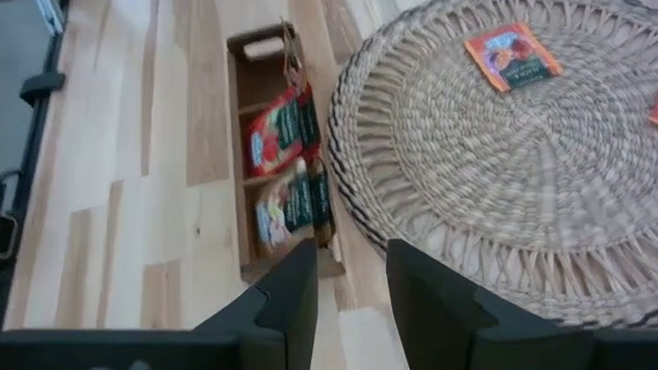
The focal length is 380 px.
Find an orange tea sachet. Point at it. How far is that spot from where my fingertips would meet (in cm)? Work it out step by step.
Where the fingertips would meet: at (354, 252), depth ≈ 10.9 cm
Orange tea sachet: at (509, 53), depth ≈ 38.2 cm
Ahead = object depth − fingertip depth = 38.2 − 10.9 = 27.3 cm
Right of the fingertips ≈ 18.5 cm
Down from the fingertips ≈ -15.6 cm
Distance = √(ahead² + right² + down²) = √(27.3² + 18.5² + (-15.6)²) = 36.5 cm
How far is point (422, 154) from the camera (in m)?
0.355
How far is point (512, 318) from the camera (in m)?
0.062
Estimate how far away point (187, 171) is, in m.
0.395
